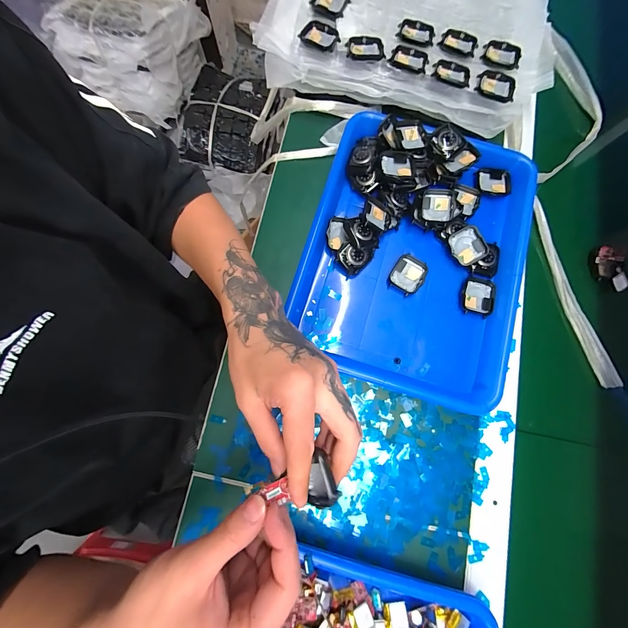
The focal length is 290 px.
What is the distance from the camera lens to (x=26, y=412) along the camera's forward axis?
0.215 metres

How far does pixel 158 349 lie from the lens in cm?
33.1

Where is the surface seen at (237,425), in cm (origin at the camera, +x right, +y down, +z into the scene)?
(-8.5, 12.4, 32.8)

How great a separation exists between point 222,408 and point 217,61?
4.631 ft

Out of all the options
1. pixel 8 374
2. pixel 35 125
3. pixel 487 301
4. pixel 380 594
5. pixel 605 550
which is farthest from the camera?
pixel 605 550

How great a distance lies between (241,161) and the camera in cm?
98.9

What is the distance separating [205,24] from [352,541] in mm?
1435

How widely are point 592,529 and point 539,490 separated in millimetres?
83

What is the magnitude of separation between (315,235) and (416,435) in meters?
0.260

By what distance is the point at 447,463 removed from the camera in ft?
1.053

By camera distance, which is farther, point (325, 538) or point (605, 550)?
point (605, 550)

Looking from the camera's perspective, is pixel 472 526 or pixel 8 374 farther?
pixel 472 526

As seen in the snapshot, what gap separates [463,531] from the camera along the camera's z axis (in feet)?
1.012

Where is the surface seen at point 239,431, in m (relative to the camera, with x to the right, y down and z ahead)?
(-0.083, 0.130, 0.326)

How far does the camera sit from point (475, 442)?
32.7 centimetres

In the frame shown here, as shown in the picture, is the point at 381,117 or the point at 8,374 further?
the point at 381,117

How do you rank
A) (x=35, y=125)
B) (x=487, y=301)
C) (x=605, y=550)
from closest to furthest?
1. (x=35, y=125)
2. (x=487, y=301)
3. (x=605, y=550)

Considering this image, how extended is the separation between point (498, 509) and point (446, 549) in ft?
0.230

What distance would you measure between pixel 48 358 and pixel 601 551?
828 mm

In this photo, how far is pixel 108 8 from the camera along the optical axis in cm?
81.7

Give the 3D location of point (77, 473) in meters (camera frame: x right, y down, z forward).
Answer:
(-0.221, 0.149, 0.274)

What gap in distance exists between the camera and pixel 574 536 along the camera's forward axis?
528mm

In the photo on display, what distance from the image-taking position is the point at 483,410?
30.9cm
